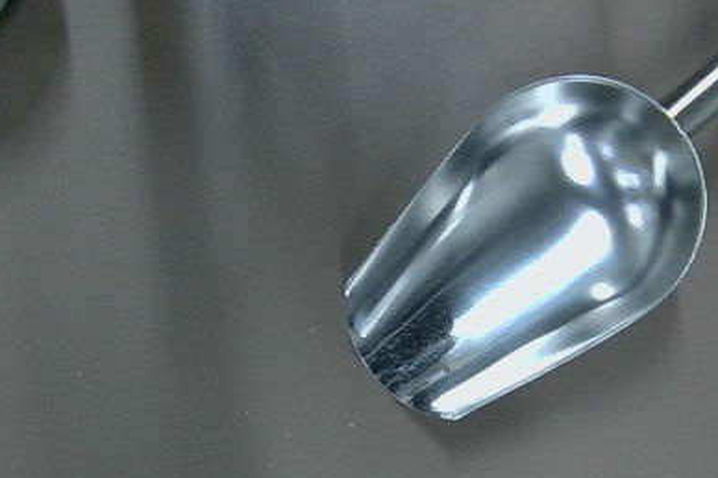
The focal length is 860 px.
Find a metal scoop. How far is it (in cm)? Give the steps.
Location: (557, 223)
Edges: (540, 81), (698, 240)
Span in pixels = sqrt((698 - 540)^2 + (240 - 81)^2) = 224 px
True span: about 8.3 cm
Depth = focal length * true span / span in pixels = 860 * 8.3 / 224 = 31.9 cm
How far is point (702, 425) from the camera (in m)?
0.351
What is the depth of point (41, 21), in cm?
36.2
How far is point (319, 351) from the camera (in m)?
0.354
